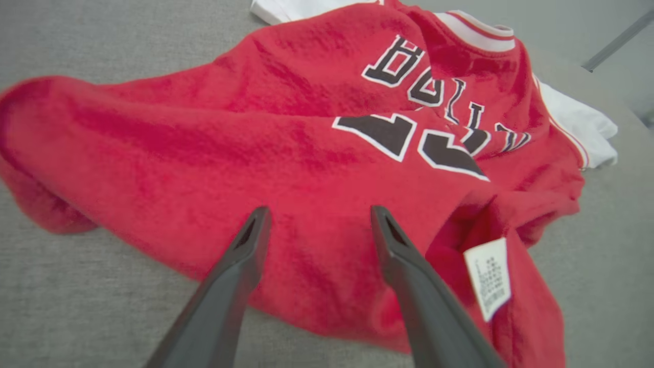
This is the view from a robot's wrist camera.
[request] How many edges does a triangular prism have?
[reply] Nine
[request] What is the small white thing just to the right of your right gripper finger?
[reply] A fabric tag
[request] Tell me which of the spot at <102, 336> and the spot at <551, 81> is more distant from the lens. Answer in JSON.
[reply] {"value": "spot at <551, 81>"}
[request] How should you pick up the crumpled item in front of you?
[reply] Pinch a raised fold gently between your fingers and lift slowly so it doesn't snag.
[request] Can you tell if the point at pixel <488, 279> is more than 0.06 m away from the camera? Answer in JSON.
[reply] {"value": true}
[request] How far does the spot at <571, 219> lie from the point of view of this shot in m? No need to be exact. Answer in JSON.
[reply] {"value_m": 0.20}
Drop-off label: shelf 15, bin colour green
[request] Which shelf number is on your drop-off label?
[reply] Shelf 15
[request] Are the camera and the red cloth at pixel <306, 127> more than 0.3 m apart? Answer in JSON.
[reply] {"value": false}
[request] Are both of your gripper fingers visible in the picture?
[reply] Yes, both are visible
